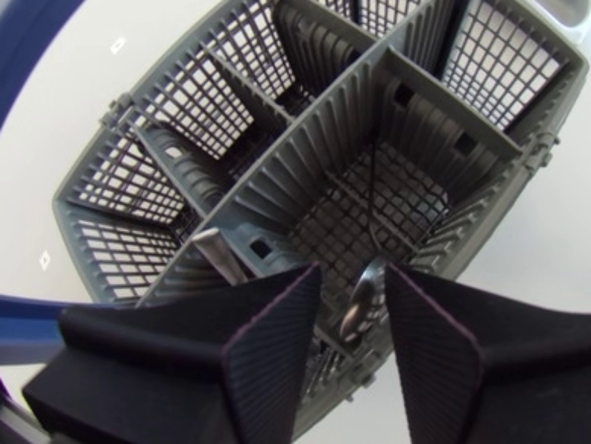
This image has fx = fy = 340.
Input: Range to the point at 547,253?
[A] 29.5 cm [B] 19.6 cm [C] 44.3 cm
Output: B
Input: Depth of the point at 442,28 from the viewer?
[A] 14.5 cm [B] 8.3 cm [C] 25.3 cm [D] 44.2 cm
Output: A
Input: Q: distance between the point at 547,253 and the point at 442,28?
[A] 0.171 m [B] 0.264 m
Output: A
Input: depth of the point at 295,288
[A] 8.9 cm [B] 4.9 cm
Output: A
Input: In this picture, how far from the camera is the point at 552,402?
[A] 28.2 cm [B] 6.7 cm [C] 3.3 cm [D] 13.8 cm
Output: C
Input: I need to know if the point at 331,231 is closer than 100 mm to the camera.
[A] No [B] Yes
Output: A
